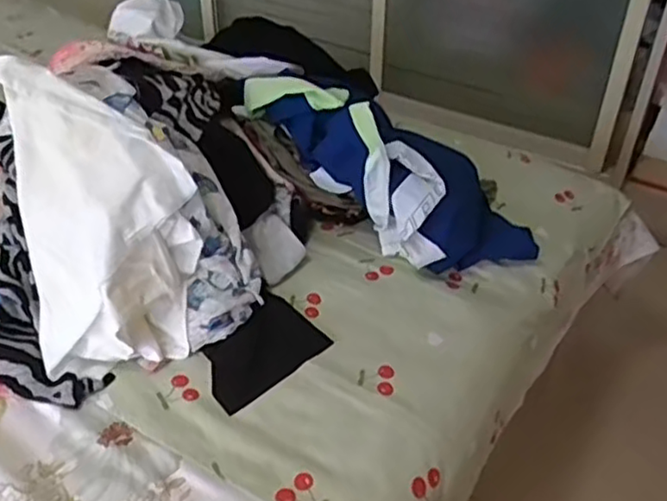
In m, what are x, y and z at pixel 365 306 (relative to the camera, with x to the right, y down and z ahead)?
(0.042, 0.073, 0.880)

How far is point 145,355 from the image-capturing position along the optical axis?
0.79 m

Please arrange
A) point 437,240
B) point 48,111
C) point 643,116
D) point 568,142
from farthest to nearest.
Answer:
point 568,142 → point 643,116 → point 437,240 → point 48,111

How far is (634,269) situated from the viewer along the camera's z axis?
4.505ft

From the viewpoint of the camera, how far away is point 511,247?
3.287ft

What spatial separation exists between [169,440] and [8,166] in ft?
1.26

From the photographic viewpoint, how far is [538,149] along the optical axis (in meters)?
2.02

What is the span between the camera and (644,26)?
1.76 m

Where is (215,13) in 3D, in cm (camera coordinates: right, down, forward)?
(-41.0, -82.3, 234.0)

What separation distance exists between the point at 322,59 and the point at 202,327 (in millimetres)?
484

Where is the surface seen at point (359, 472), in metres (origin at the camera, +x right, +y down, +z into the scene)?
(0.026, 0.223, 0.674)

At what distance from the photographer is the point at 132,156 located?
773 mm

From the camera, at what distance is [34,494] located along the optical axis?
0.65 m

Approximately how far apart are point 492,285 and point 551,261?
13.3cm

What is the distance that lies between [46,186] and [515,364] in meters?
0.63

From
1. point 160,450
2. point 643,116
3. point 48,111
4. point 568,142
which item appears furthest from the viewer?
point 568,142

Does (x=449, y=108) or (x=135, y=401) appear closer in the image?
(x=135, y=401)

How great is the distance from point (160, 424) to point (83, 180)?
0.29 meters

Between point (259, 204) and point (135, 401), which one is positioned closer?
point (135, 401)

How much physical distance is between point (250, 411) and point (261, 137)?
0.41m

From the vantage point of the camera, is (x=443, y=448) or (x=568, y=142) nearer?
(x=443, y=448)

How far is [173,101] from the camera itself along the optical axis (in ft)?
2.83

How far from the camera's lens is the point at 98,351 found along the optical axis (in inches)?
30.35
